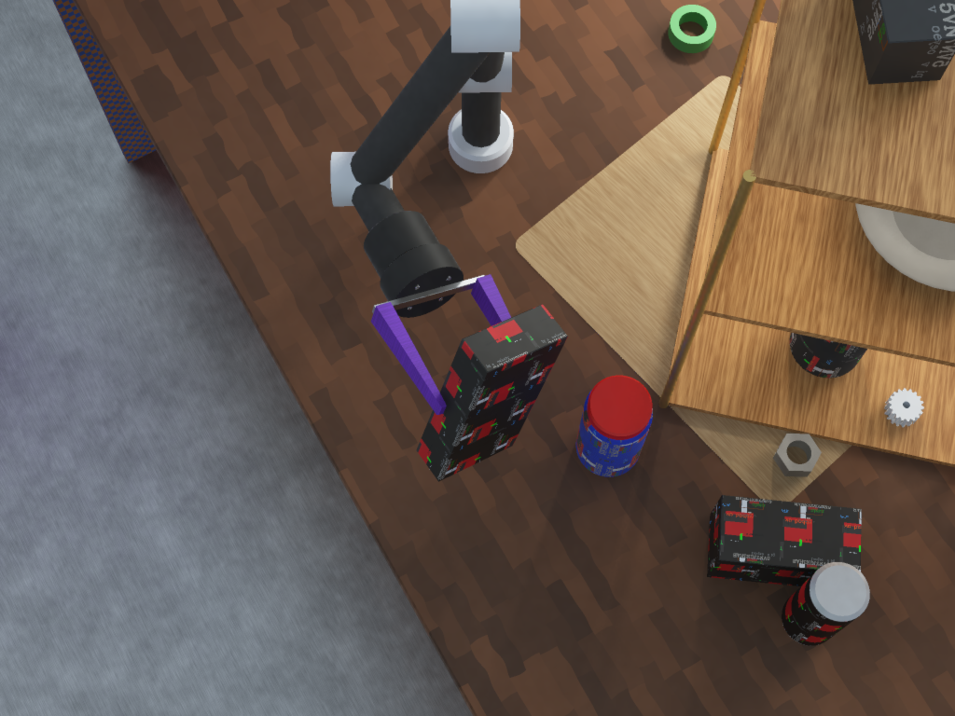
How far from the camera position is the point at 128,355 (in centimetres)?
221.1

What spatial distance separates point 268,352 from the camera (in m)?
2.213

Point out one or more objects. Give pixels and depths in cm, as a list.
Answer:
- jar (614, 425): 135.4 cm
- nut (804, 445): 147.3 cm

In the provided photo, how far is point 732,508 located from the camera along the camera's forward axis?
1387 mm

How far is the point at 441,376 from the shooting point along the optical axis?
151.1cm

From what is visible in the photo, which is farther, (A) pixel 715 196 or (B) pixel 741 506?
(A) pixel 715 196

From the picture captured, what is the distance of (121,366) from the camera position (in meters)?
2.204

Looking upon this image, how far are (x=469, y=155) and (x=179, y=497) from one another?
82.3 cm

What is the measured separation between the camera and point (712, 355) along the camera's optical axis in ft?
4.957

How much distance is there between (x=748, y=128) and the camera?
4.352ft

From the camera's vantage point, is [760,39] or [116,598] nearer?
[760,39]

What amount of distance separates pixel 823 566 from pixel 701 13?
0.660 metres

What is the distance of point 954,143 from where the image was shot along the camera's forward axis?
104.6 cm

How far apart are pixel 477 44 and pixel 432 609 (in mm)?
541

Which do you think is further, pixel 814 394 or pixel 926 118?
pixel 814 394

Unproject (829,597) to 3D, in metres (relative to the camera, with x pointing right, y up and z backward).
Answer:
(0.309, -0.210, -1.298)

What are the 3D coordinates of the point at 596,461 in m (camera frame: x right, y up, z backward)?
(0.115, -0.100, -1.431)

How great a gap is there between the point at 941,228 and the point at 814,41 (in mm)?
291
